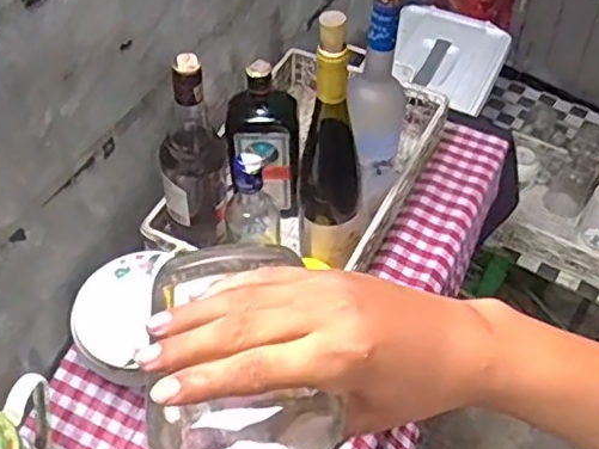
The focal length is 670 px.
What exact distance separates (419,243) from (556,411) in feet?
1.826

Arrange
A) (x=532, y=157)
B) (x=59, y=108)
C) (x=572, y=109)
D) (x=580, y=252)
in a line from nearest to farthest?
(x=59, y=108), (x=580, y=252), (x=532, y=157), (x=572, y=109)

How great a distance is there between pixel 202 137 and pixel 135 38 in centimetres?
12.6

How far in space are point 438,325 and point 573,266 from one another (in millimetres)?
1086

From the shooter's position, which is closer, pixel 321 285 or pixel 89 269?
pixel 321 285

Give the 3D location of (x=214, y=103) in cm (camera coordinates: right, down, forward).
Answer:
(-11.8, -16.9, 92.9)

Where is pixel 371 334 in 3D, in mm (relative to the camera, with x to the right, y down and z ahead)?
(32, 49, 302)

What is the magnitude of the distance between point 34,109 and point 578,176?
1129 millimetres

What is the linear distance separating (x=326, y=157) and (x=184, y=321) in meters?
0.448

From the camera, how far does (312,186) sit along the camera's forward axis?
773mm

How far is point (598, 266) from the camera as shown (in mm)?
1291

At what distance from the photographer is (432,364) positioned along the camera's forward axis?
31.5cm

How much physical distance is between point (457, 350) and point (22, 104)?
0.455 m

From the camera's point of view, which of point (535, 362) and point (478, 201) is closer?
point (535, 362)

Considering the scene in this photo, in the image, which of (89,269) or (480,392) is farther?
(89,269)

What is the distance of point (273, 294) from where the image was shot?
1.056ft

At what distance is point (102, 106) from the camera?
0.700 m

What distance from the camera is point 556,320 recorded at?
5.633ft

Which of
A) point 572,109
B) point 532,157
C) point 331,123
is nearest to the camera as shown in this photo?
point 331,123

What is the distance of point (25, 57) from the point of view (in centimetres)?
57.4

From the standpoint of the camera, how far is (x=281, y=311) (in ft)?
1.007

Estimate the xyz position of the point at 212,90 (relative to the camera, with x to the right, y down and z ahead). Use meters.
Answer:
(-0.121, -0.186, 0.923)

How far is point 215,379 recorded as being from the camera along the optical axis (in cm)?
28.5
